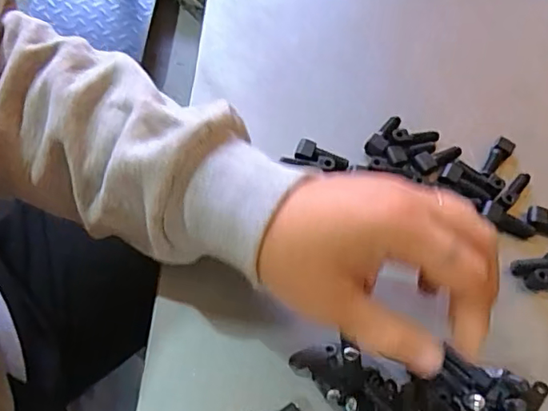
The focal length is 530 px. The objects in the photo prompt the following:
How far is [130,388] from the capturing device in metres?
0.599

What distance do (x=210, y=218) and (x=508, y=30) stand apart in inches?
12.75

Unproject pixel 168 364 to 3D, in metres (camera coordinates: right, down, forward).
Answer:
(-0.060, 0.091, 0.297)

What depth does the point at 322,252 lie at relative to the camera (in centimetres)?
23.3

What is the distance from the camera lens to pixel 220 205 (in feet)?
0.814

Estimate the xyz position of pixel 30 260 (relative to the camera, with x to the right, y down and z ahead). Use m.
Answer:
(-0.220, 0.050, 0.473)

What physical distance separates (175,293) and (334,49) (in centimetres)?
22.6

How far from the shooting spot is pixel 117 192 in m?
0.270

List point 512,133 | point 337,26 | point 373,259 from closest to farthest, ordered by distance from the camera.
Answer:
point 373,259 → point 512,133 → point 337,26

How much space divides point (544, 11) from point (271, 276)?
14.32 inches

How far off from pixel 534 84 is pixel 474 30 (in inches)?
2.69

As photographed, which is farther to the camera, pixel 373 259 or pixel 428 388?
pixel 428 388

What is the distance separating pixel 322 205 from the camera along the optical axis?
0.776ft

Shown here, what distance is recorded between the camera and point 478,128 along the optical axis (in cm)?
38.3

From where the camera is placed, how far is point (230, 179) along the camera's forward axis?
0.832ft

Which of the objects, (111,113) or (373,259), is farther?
(111,113)

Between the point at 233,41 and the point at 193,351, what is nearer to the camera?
the point at 193,351

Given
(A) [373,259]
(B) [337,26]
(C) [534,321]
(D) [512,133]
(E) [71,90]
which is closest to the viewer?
(A) [373,259]

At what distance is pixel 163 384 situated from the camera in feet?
0.954

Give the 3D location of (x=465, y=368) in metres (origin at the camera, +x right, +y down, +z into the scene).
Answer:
(0.108, 0.093, 0.298)

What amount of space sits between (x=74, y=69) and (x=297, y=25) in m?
0.197

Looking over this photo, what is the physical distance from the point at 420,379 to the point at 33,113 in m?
0.255

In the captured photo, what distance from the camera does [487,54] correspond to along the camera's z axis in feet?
1.398
